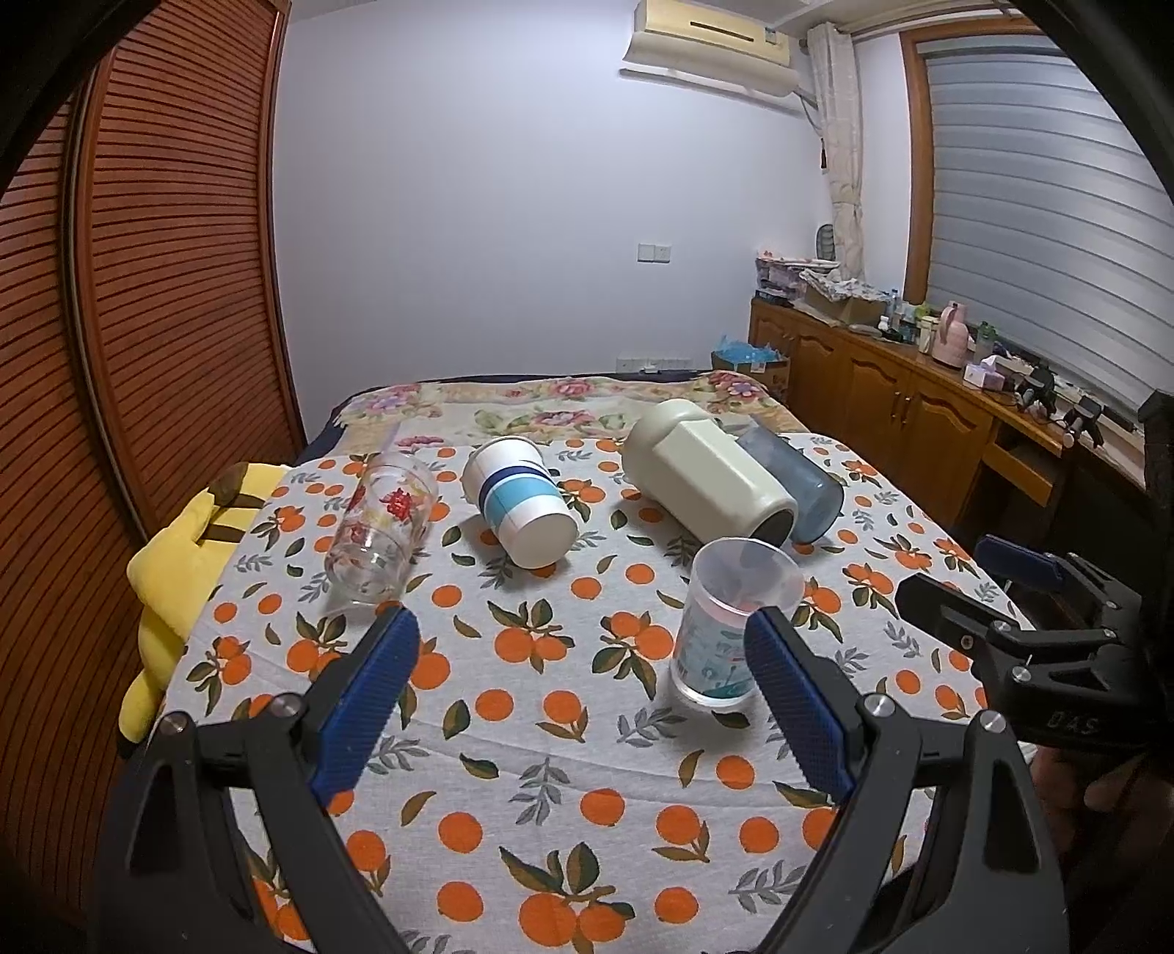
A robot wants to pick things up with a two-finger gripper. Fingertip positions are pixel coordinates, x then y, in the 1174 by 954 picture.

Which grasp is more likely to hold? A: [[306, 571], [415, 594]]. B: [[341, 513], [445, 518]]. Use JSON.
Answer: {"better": "B", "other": "slips"}

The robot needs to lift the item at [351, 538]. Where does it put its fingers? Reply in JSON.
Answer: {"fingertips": [[334, 526], [445, 521]]}

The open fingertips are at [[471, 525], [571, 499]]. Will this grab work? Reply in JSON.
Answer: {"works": true}

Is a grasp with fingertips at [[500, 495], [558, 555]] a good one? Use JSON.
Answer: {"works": false, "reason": "finger_hits_object"}

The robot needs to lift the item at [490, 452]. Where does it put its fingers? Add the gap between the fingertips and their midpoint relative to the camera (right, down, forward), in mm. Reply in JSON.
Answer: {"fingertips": [[469, 513], [564, 492]], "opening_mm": 75, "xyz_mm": [-49, 11, 332]}

